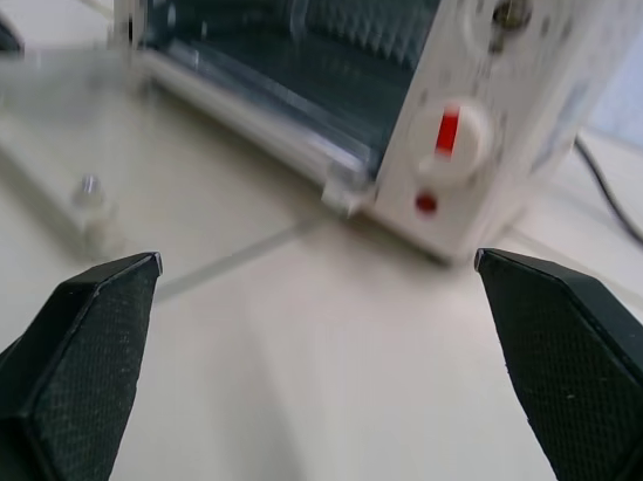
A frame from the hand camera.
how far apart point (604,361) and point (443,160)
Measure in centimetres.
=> 17.8 centimetres
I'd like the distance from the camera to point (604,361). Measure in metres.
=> 0.065 metres
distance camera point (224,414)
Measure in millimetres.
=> 168 millimetres
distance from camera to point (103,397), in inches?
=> 2.8 inches
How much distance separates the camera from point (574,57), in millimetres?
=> 199 millimetres
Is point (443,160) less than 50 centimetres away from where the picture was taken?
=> yes
